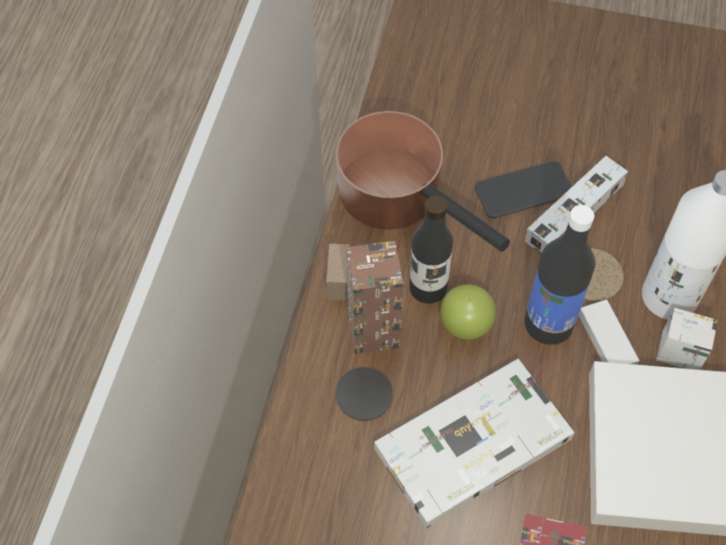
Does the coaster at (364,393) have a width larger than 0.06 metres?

Yes.

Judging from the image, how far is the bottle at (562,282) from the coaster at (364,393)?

Approximately 0.34 metres.

